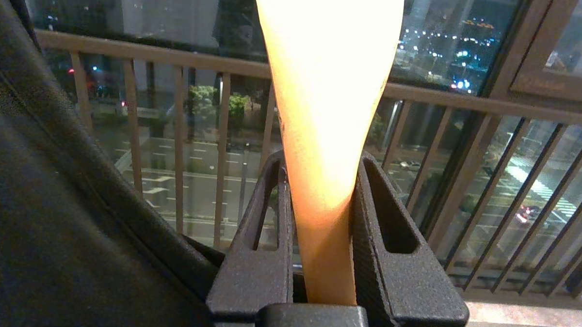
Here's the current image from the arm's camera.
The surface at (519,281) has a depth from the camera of 1.333 m.
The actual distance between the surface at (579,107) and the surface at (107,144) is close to 1.512 m.
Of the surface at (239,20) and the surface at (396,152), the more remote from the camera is the surface at (396,152).
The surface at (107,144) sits 0.976 m from the camera.
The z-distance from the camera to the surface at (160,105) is 0.926 m.
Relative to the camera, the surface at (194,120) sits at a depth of 0.952 m.
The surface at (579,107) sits 1.003 m from the camera.
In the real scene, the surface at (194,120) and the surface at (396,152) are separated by 0.653 m, point to point.
